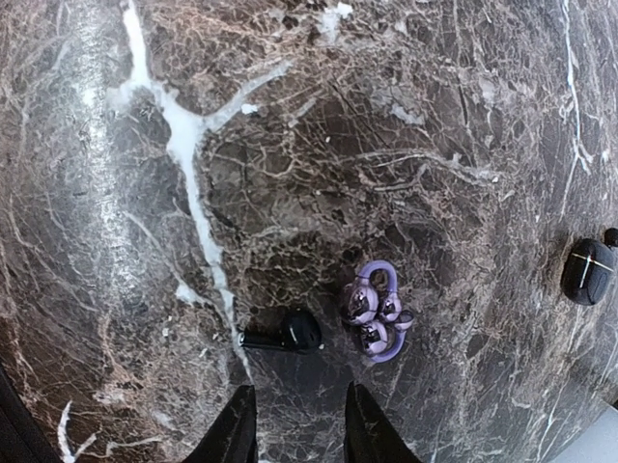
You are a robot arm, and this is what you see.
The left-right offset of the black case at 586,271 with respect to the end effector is 17.9 centimeters right.
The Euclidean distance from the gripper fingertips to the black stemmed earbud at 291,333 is 2.9 centimeters.
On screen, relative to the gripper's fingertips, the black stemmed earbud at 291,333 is higher.
